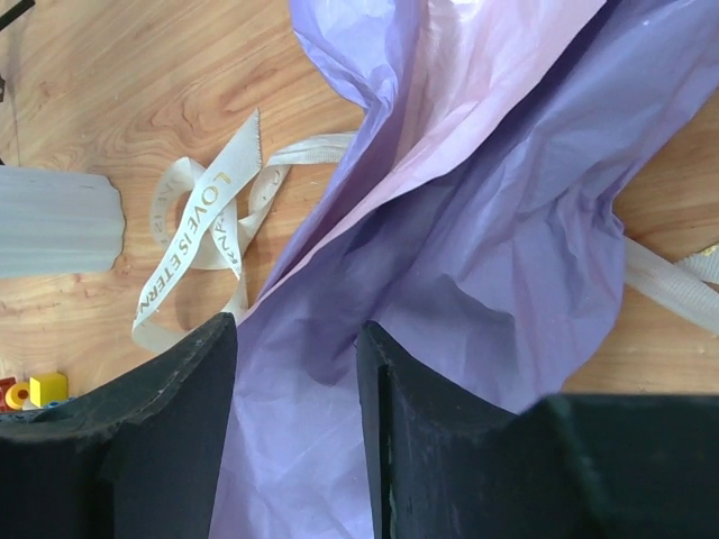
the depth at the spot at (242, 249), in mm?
275 mm
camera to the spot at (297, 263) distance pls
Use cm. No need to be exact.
18 cm
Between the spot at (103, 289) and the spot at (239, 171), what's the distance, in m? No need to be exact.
0.20 m
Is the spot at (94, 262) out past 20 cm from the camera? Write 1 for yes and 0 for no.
1
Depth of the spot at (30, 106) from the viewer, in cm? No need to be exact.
47 cm
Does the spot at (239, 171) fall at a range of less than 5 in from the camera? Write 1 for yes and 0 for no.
0
